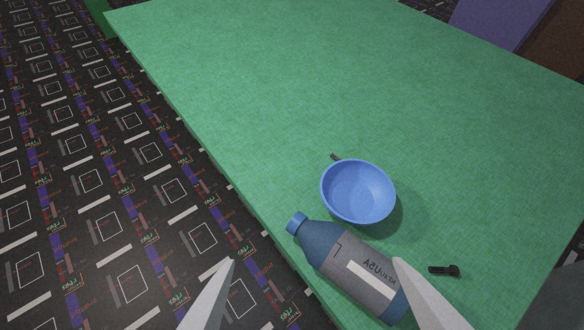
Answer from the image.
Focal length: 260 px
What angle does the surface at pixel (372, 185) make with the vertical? 47°
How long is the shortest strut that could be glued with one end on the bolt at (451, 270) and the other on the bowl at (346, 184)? 7.8 centimetres
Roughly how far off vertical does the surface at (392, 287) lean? 80°
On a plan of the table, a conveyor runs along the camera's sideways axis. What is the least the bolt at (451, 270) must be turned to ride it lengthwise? 2°
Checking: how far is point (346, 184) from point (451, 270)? 16.8 centimetres
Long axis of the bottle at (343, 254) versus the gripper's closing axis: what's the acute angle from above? 38°
